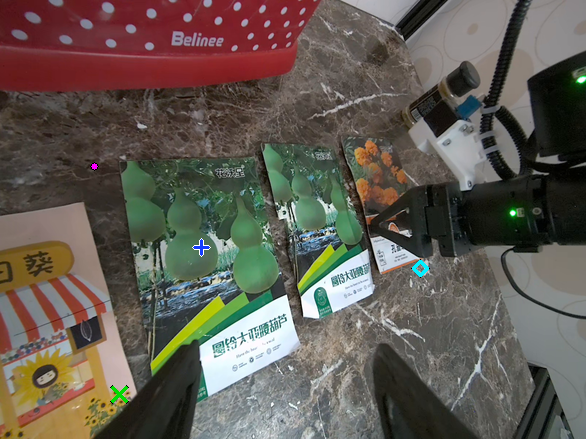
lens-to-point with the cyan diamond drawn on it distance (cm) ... 35.9
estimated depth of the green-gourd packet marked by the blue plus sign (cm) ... 20.1
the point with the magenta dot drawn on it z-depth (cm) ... 17.6
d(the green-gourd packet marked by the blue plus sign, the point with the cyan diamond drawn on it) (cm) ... 30.5
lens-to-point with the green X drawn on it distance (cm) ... 15.0
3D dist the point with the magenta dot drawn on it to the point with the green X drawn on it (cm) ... 14.7
